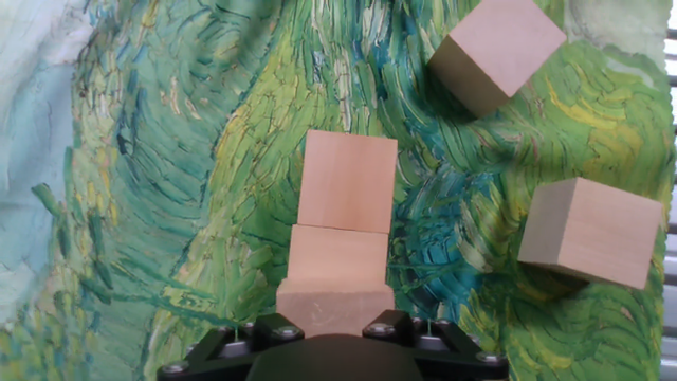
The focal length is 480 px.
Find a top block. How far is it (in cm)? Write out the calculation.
Location: (349, 160)
Opposite edges: (343, 229), (353, 134)
Apparent size = √((353 − 343)² + (229 − 134)²) = 96 px
Actual size ≈ 6.0 cm
Depth = focal length × actual size ÷ apparent size = 480 × 6.0 ÷ 96 = 30.0 cm
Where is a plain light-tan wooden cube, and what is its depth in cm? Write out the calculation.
Location: (593, 222)
Opposite edges: (580, 276), (603, 184)
Apparent size = √((603 − 580)² + (276 − 184)²) = 95 px
Actual size ≈ 6.1 cm
Depth = focal length × actual size ÷ apparent size = 480 × 6.1 ÷ 95 = 30.8 cm
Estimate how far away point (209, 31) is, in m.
0.353
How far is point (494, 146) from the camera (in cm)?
34.6
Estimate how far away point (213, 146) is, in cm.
34.9
